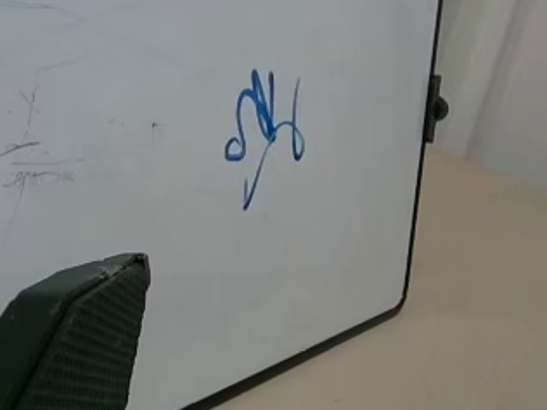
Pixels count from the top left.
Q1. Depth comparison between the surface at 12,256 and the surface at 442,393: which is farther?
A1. The surface at 442,393.

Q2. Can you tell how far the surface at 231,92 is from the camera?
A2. Approximately 21.2 cm.

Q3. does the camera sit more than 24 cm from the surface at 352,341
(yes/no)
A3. Yes.

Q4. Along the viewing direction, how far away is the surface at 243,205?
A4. Approximately 22.6 cm.

